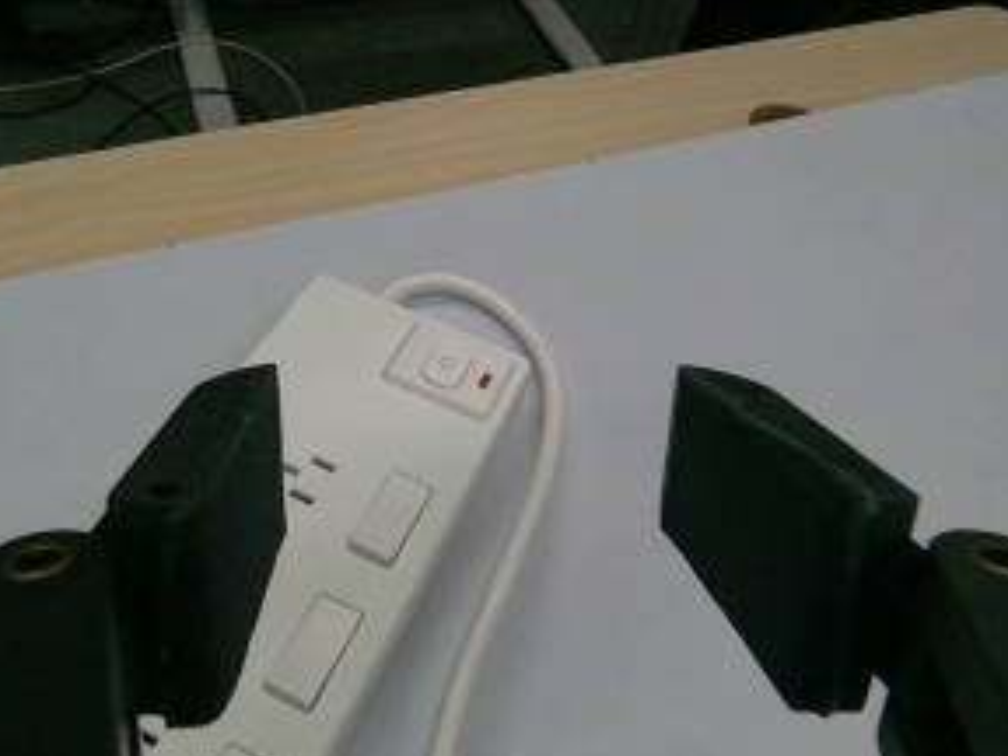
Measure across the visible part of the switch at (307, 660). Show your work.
Actual span: about 2.9 cm
Endpoints: (285, 702), (338, 603)
Span in pixels = sqrt((338 - 285)^2 + (702 - 603)^2) = 112 px
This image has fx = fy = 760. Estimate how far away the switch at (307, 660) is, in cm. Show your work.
Depth = focal length * actual span / span in pixels = 760 * 2.9 / 112 = 19.7 cm
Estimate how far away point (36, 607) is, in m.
0.06
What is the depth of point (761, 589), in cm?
8.6
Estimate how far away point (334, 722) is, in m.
0.19
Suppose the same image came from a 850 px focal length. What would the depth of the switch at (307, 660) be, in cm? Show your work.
Depth = focal length * actual span / span in pixels = 850 * 2.9 / 112 = 22.0 cm
